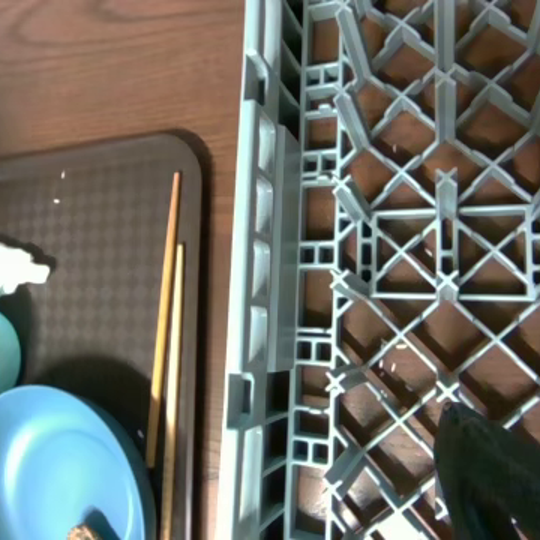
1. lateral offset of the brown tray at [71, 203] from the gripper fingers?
left by 14.2 cm
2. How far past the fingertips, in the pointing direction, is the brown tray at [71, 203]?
36.9 cm
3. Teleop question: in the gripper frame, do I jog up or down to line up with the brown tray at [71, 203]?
down
